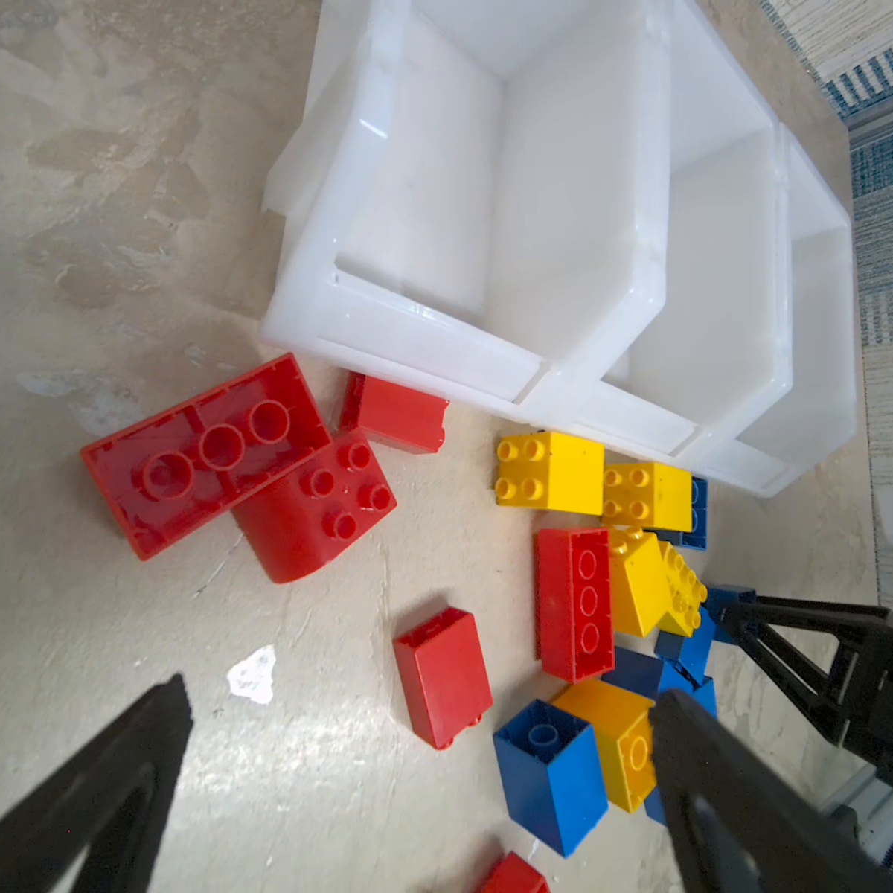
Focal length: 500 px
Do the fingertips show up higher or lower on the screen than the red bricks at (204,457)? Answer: lower
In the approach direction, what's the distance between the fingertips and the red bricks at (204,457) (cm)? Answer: 6.2 cm
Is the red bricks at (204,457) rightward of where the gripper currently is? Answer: nope
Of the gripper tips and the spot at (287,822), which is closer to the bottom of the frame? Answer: the spot at (287,822)
